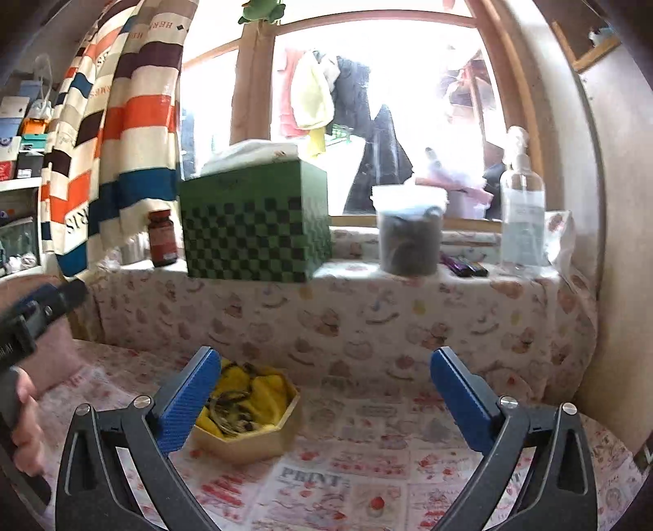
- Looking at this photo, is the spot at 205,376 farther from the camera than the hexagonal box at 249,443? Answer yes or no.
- No
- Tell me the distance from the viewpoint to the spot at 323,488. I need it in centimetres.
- About 15.3 centimetres
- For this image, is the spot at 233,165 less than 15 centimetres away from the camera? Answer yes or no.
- No
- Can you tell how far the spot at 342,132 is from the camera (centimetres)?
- About 70.1 centimetres
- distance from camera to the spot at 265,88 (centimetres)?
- About 40.6 centimetres
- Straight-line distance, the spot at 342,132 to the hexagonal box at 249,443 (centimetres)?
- About 80.5 centimetres
